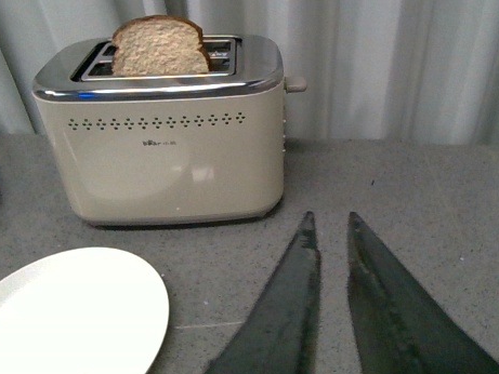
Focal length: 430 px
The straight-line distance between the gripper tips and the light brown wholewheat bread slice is 38cm.
